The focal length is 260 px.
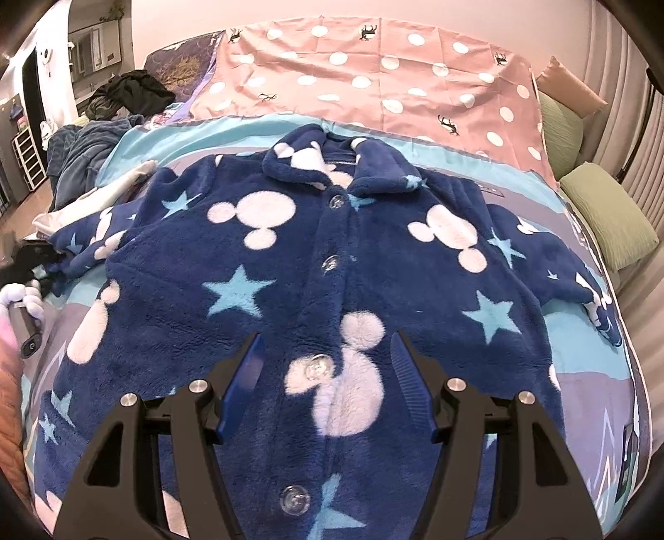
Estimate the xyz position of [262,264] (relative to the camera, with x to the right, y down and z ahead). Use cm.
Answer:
(-5.6, -0.6, 20.7)

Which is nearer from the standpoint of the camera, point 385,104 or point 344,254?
point 344,254

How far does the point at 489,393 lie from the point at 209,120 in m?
0.86

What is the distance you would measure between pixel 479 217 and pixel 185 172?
1.236 ft

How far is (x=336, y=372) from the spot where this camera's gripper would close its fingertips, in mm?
25

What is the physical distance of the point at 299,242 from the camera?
0.23 metres

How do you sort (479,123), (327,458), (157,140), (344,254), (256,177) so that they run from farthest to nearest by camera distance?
1. (479,123)
2. (157,140)
3. (256,177)
4. (344,254)
5. (327,458)

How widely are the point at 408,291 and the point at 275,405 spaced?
0.13 m

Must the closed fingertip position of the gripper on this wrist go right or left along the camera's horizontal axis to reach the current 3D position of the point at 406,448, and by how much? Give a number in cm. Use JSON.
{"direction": "right", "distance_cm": 4.3}

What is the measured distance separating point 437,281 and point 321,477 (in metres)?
0.18

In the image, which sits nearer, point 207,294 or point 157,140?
point 207,294

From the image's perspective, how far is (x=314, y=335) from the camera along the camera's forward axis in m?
0.16

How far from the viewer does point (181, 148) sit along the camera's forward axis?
1.727 ft

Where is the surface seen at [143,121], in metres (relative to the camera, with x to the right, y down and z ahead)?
(-0.730, -0.588, 0.674)

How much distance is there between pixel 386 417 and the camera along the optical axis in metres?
0.13

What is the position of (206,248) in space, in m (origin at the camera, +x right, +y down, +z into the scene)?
(-0.110, -0.021, 0.211)

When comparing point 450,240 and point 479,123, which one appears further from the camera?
point 479,123

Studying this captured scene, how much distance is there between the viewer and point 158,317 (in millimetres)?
158

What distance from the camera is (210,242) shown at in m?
0.21

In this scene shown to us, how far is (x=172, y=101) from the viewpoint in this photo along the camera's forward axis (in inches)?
30.19

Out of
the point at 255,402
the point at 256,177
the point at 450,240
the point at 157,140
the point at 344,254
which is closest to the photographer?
the point at 255,402

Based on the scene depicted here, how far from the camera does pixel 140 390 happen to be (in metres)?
0.12

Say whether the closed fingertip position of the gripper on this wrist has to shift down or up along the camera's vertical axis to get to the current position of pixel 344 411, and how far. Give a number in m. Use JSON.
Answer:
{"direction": "down", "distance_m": 0.043}

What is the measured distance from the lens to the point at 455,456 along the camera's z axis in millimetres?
47

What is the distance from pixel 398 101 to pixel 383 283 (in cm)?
76.3

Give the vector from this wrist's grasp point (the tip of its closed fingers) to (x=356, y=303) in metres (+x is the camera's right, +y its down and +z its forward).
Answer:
(0.018, -0.014, 0.051)

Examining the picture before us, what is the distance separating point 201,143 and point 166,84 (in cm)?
79.9
